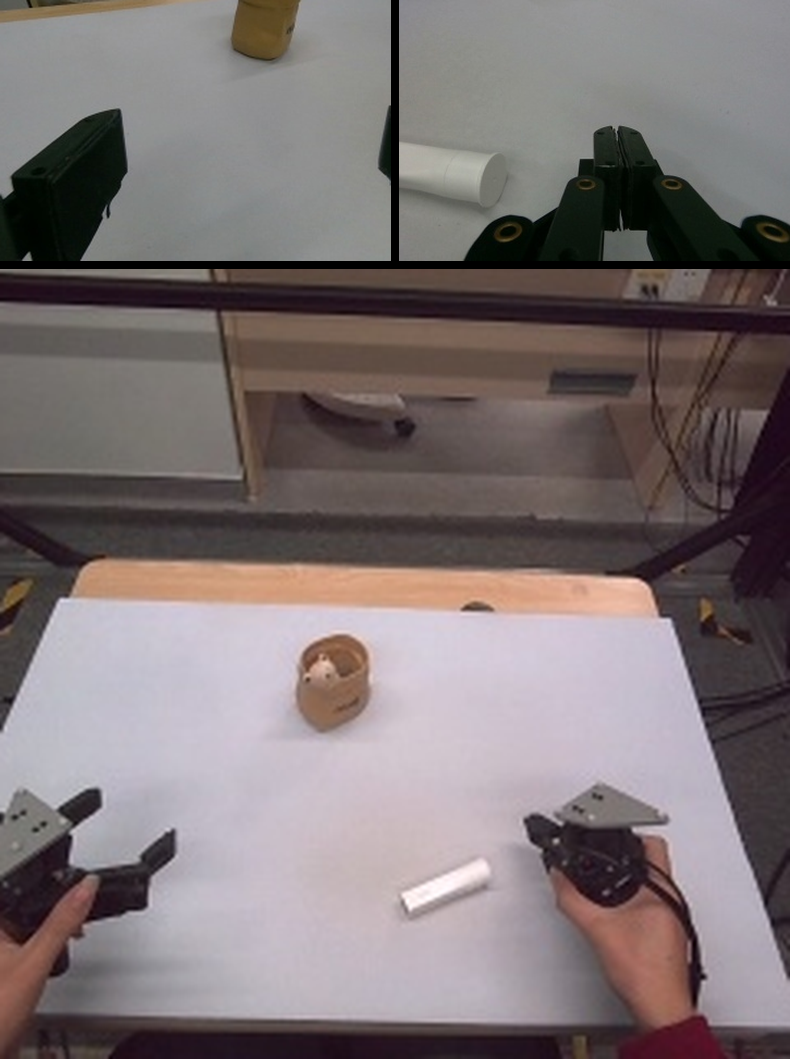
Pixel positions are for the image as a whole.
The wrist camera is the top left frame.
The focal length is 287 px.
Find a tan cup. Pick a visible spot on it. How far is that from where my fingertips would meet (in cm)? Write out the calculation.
Where the fingertips would meet: pixel (247, 121), depth ~ 11.4 cm
Tan cup: pixel (265, 15), depth ~ 29.6 cm
Forward = object depth - fingertip depth = 29.6 - 11.4 = 18.2 cm
Right of the fingertips ~ 3.4 cm
Down from the fingertips ~ -9.9 cm
Distance = sqrt(forward**2 + right**2 + down**2) = sqrt(18.2**2 + 3.4**2 + (-9.9)**2) = 21.0 cm
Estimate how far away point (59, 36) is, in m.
0.336
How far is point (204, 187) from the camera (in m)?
0.194
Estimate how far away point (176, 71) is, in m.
0.297
